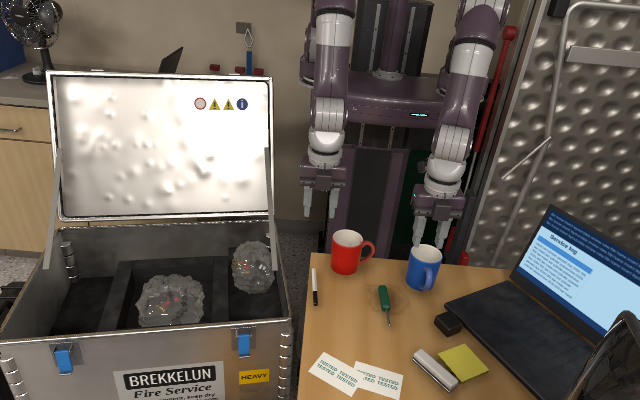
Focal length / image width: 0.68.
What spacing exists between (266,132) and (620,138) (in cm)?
119.6

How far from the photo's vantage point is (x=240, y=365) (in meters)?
1.30

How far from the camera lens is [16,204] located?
1954 millimetres

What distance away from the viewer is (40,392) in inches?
47.63

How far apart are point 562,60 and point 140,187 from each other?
144.1 cm

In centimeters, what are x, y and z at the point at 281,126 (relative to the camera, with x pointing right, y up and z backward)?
(-19.7, 37.5, -224.1)

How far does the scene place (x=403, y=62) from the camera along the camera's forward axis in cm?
132.2

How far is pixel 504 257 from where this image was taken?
1646 mm

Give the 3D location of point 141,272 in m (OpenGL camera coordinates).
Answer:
(-0.594, -0.241, -1.460)

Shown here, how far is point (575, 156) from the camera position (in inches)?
56.37

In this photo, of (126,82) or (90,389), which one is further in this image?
(126,82)

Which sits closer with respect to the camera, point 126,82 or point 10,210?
point 126,82

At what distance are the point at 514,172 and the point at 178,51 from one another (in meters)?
1.40

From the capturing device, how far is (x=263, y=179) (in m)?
1.70

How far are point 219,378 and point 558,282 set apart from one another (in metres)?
0.97

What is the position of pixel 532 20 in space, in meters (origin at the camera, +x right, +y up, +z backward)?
(0.599, 0.506, -1.237)

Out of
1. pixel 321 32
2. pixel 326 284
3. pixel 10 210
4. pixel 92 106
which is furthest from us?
pixel 10 210

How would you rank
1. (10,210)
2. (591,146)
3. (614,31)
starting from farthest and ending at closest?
(10,210), (591,146), (614,31)

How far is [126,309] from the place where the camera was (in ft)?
4.44

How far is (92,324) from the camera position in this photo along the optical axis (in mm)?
1451

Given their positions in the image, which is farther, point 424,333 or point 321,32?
point 424,333

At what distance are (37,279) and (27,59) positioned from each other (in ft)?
4.36

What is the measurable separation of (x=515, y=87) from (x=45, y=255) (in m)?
1.53
